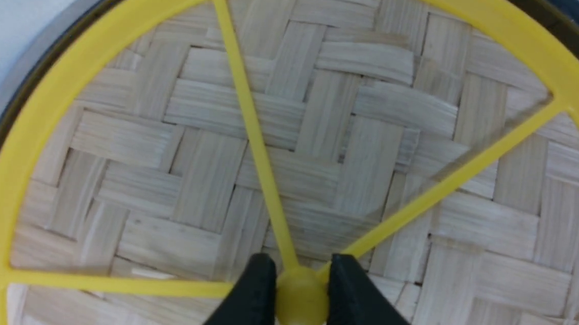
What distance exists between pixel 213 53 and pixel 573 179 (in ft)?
0.389

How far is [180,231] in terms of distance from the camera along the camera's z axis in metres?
0.139

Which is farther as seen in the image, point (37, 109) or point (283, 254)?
point (37, 109)

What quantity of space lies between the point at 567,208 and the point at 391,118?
5.8 centimetres

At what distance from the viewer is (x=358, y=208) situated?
0.447ft

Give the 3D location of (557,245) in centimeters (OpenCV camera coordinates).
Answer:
(7.7, 2.4, 13.3)

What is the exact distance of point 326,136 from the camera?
0.469 feet

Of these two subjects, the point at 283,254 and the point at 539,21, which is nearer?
the point at 283,254

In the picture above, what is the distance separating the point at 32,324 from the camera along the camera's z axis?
14.0 cm

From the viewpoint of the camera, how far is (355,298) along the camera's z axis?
0.297 ft

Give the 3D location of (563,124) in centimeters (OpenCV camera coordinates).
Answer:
(8.5, -1.2, 14.3)

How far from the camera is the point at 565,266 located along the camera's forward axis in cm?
13.1

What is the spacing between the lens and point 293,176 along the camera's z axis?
0.139 meters

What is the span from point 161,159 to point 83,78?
0.046 m

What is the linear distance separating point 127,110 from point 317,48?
0.215ft

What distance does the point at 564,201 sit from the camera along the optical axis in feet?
0.447

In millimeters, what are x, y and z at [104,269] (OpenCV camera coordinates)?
(-56, 33, 140)

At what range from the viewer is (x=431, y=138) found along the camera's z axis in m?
0.142

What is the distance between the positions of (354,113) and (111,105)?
0.081m

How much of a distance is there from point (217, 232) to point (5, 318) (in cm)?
7.2
